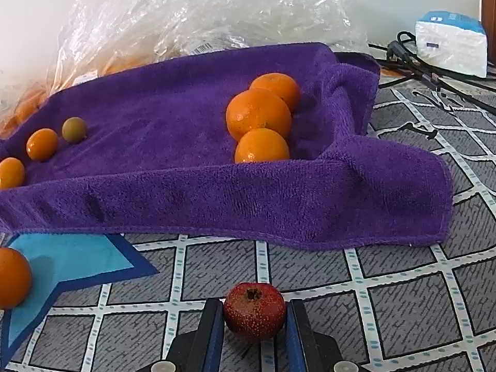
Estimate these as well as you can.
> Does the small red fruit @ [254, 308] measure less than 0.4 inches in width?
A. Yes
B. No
B.
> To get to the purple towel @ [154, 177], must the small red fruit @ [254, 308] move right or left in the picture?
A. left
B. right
A.
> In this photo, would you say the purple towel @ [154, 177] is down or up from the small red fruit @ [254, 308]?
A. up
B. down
A.
